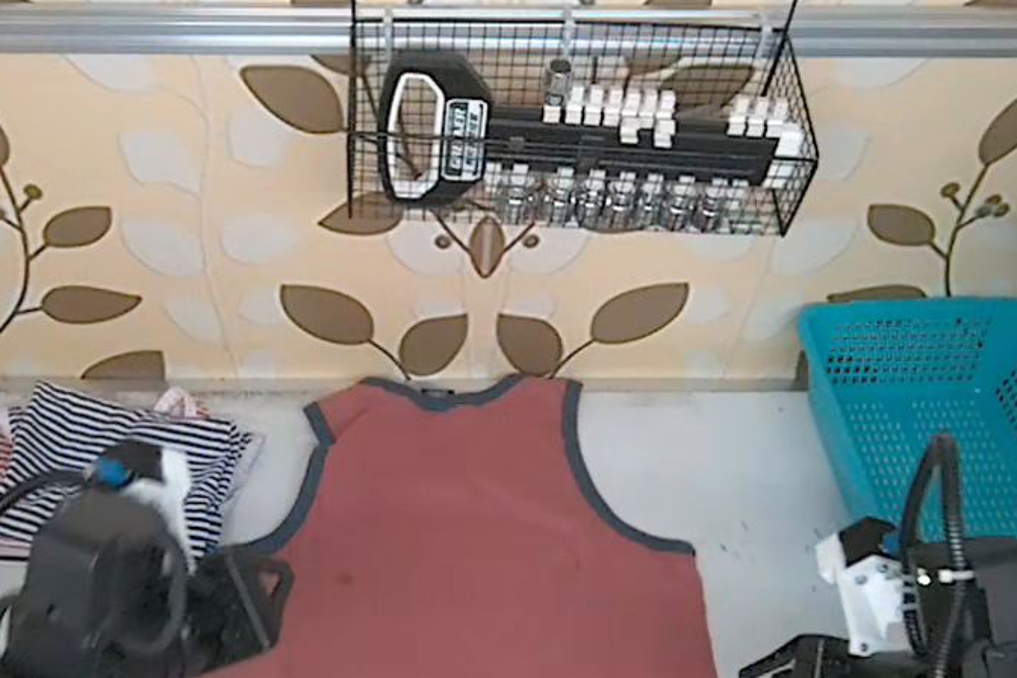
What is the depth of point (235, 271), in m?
1.150
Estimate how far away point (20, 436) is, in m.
1.075
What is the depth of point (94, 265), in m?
1.139
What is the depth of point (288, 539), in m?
1.095
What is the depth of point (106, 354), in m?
1.250
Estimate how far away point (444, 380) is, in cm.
125.7
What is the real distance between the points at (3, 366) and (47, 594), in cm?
81.2
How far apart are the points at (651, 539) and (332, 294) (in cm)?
41.4
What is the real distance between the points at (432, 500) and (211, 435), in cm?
22.9
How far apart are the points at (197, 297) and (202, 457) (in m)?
0.187
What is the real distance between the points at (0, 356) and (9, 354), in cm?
1.0
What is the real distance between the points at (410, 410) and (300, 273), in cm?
18.3
